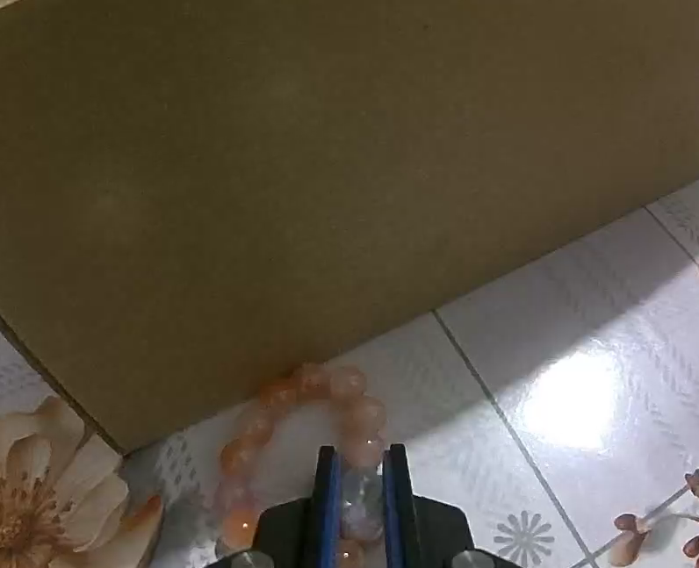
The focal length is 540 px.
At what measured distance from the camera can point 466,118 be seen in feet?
0.329

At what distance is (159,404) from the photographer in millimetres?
120

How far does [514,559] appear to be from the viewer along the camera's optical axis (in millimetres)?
109

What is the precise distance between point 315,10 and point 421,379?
99mm

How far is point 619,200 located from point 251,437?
0.139 m

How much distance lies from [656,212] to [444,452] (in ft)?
0.422

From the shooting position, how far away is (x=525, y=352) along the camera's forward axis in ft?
0.476

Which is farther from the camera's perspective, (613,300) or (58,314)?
(613,300)

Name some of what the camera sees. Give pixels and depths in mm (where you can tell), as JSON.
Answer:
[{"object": "table", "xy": [579, 388], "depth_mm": 137}, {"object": "cardboard box", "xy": [342, 125], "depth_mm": 88}, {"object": "bead bracelet", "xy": [302, 441]}]

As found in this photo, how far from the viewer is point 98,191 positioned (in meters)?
0.074

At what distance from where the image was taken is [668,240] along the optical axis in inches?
6.75

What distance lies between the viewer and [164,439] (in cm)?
13.2

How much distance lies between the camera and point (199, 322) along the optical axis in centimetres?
10.7

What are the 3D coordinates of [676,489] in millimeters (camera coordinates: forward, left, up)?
(116, -87, -53)

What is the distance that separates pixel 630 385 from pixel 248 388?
0.348 feet

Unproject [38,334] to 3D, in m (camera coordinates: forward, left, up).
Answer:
(0.087, 0.057, -0.008)

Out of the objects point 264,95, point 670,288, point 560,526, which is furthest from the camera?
point 670,288

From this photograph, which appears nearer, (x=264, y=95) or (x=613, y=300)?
(x=264, y=95)
